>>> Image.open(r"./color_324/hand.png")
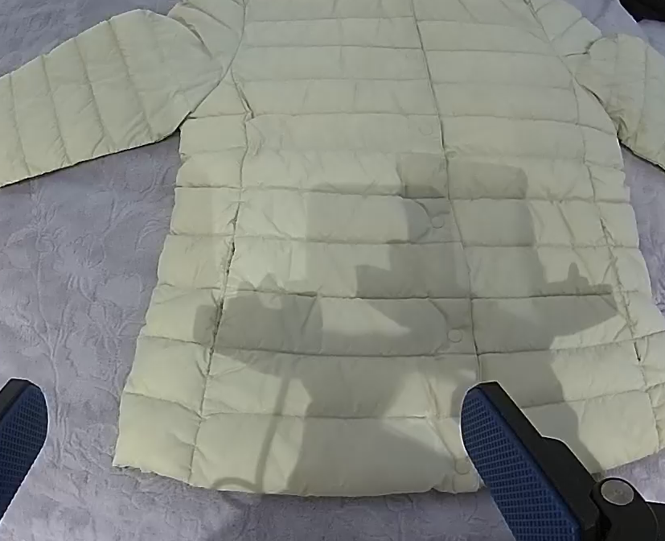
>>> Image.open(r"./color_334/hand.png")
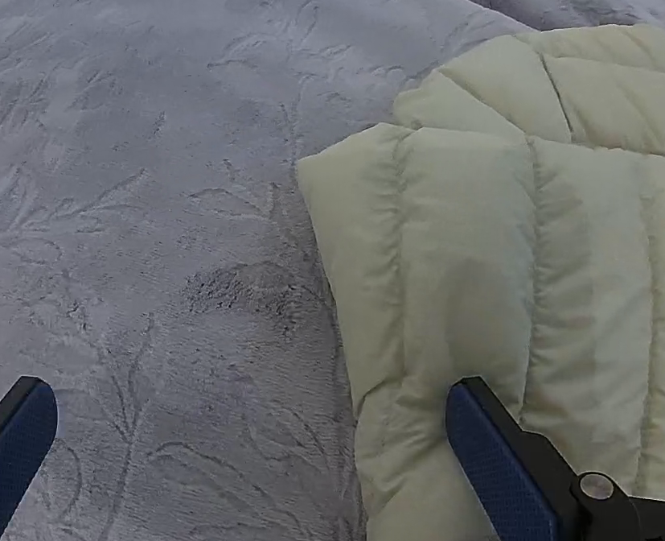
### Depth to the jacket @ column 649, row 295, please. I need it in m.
0.115

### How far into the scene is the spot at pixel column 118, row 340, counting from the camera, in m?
0.140

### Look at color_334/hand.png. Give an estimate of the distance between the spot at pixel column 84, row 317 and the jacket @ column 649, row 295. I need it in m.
0.167

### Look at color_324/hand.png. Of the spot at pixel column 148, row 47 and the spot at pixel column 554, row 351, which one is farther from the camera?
spot at pixel column 148, row 47

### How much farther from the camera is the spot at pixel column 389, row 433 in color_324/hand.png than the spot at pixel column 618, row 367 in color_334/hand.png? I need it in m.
0.171

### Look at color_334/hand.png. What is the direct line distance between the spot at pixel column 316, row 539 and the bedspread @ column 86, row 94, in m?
0.192

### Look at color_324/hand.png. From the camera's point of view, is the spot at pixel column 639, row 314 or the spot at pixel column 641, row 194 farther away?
spot at pixel column 641, row 194

